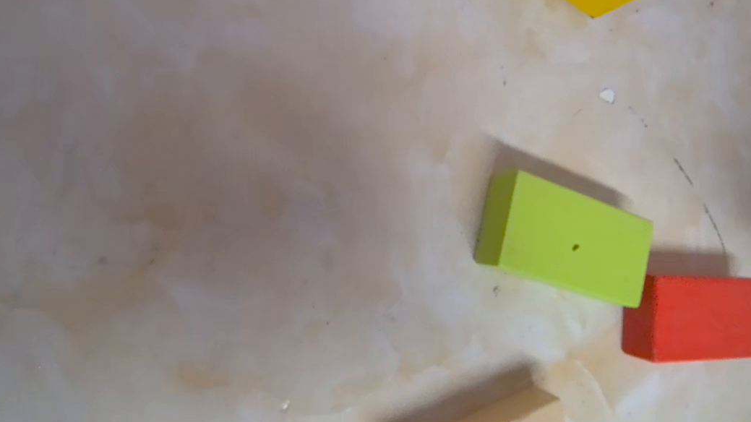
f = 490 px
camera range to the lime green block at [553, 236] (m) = 0.157
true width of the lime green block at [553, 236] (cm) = 3.0
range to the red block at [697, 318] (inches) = 7.1
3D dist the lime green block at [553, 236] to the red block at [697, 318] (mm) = 72
